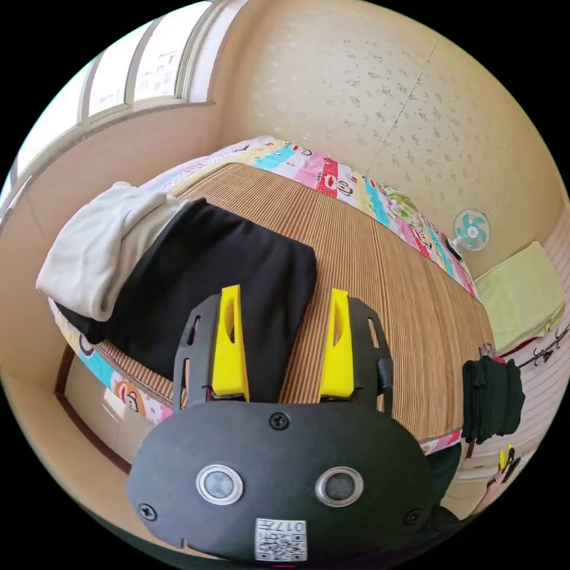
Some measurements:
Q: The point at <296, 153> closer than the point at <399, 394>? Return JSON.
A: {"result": false}
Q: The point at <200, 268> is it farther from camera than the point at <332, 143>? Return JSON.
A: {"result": false}
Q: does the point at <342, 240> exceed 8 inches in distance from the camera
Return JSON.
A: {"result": true}
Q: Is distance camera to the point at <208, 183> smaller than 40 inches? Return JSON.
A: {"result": true}
